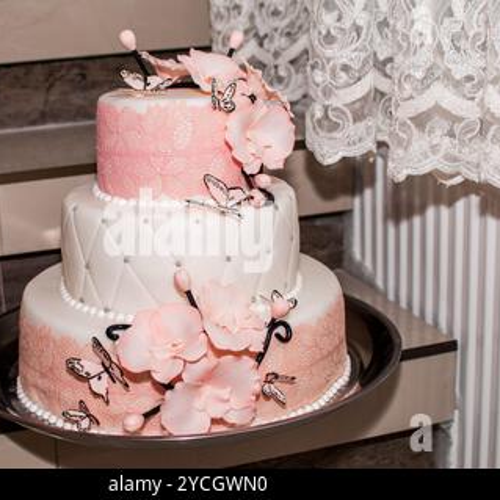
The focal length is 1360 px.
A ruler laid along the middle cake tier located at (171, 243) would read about 0.21 m.
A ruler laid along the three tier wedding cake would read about 0.37 m.
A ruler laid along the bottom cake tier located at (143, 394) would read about 0.30 m.
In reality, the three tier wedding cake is 0.25 m wide.
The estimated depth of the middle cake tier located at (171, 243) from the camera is 1.21 m.
